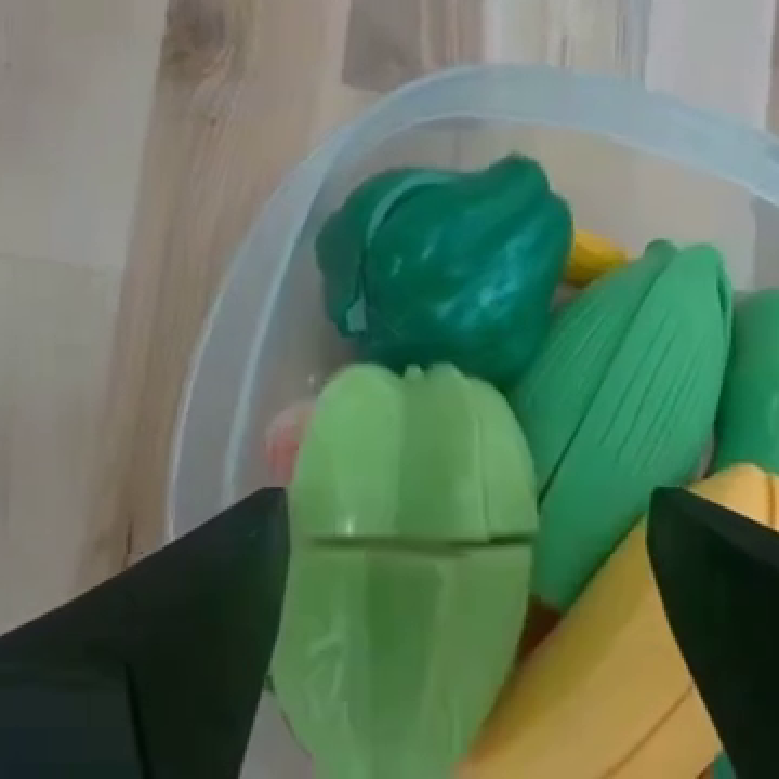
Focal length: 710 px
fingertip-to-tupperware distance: 5.6 inches
